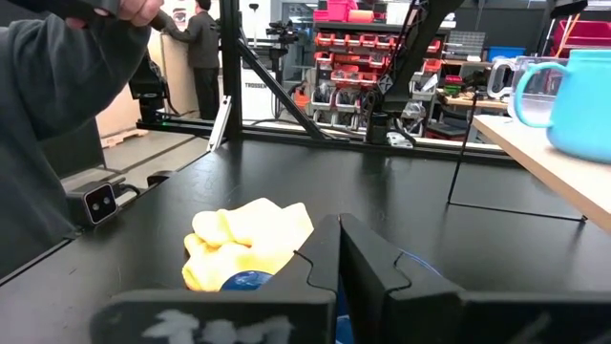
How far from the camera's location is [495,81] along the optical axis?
0.401 metres

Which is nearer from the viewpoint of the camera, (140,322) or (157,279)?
(140,322)

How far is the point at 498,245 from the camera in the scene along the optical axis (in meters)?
0.413

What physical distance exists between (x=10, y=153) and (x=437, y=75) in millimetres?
2693

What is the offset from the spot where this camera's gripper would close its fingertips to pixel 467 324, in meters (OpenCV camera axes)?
(0.008, -0.001, -0.073)

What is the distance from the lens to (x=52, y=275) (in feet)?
1.061

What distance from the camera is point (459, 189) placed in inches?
22.50

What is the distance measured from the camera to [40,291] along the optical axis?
0.992ft

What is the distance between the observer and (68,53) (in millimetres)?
393

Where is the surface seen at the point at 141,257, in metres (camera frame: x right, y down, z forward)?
(-0.192, 0.098, 0.356)

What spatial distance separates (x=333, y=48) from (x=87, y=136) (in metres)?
2.263

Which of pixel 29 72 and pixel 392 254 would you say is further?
pixel 29 72

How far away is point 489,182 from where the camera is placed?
0.612m

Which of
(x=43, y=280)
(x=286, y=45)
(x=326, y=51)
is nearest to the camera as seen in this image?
(x=43, y=280)

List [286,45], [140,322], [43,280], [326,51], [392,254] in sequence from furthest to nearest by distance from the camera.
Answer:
1. [286,45]
2. [326,51]
3. [43,280]
4. [392,254]
5. [140,322]

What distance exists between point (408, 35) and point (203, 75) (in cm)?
312.2

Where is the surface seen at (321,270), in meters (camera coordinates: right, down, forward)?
(0.003, 0.021, 0.065)

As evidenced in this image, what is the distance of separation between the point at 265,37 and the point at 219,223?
140.39 inches

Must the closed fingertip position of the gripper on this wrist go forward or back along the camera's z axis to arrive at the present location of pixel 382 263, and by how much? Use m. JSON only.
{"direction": "back", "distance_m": 0.040}

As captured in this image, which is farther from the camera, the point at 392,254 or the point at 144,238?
the point at 144,238

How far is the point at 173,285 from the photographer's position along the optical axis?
31.8 cm

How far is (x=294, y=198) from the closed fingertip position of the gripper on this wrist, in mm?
407

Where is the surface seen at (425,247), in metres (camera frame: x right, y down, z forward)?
(0.152, 0.096, 0.400)

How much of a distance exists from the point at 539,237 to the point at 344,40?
2.285 metres

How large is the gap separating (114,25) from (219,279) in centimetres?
32.8

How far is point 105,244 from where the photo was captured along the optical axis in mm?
377

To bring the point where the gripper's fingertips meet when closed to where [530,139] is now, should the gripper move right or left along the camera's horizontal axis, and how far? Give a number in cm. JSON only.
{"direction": "right", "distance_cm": 23.6}
